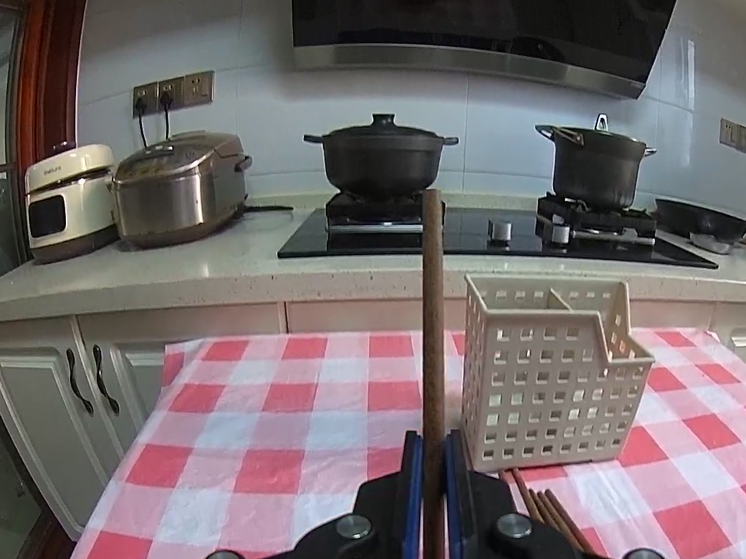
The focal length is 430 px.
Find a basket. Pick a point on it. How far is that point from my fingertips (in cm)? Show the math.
Where the fingertips would meet: at (433, 451), depth ≈ 13.1 cm
Basket: at (556, 374), depth ≈ 30.1 cm
Forward = object depth - fingertip depth = 30.1 - 13.1 = 17.0 cm
Right of the fingertips ≈ 8.9 cm
Down from the fingertips ≈ -1.1 cm
Straight-line distance = sqrt(forward^2 + right^2 + down^2) = sqrt(17.0^2 + 8.9^2 + (-1.1)^2) = 19.2 cm
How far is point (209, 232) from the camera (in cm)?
73.4
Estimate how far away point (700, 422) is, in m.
0.40
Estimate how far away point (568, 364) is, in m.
0.30
